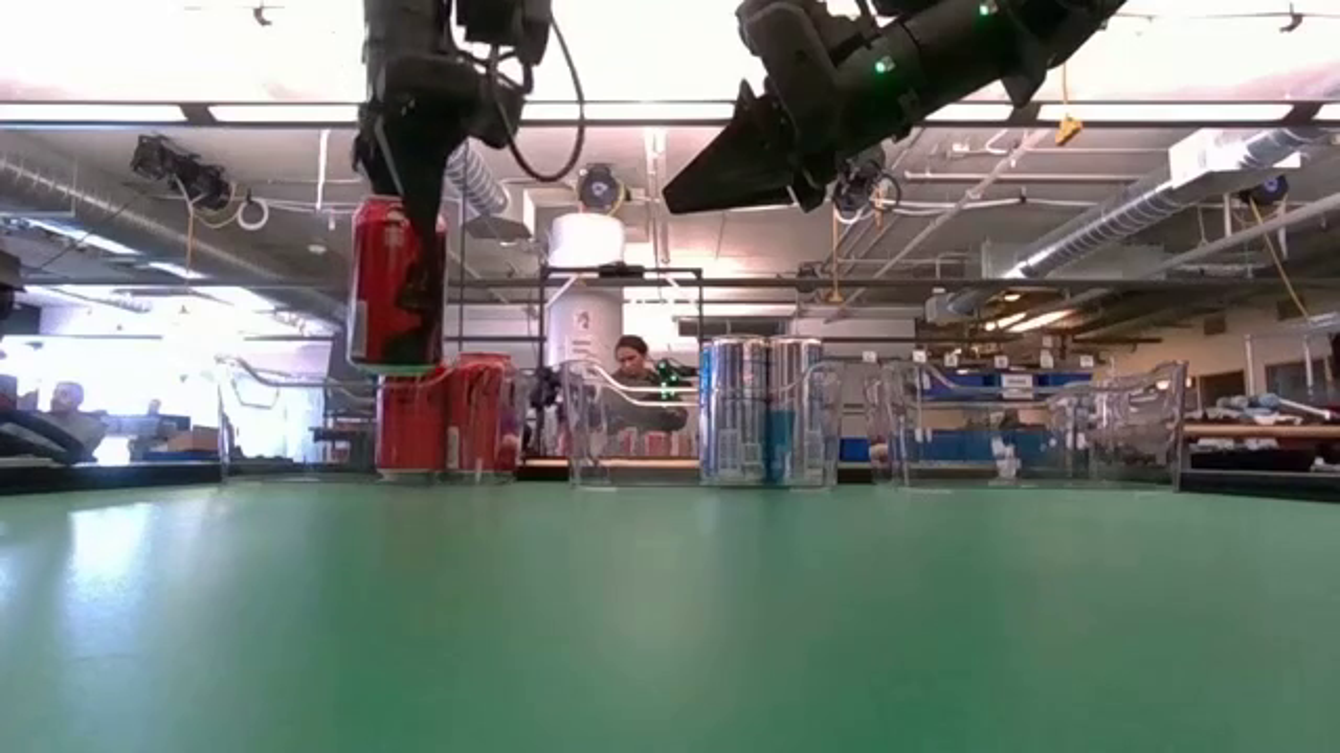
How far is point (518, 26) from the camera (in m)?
0.514
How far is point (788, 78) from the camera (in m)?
0.310
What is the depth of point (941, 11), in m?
0.359
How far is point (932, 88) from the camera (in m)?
0.370
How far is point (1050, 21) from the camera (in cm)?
37.2
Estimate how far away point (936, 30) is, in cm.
35.8
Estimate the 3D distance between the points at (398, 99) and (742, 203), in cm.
25.3
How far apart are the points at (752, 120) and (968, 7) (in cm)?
12.3
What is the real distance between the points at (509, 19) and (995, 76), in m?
0.342
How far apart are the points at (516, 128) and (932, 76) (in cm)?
30.2
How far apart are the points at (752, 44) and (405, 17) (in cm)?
29.1
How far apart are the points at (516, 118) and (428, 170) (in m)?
0.090
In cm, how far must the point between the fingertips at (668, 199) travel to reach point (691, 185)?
2.2
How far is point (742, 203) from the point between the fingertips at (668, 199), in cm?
4.6
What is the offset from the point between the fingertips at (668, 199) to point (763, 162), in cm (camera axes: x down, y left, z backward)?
-1.1, -5.2, 3.8
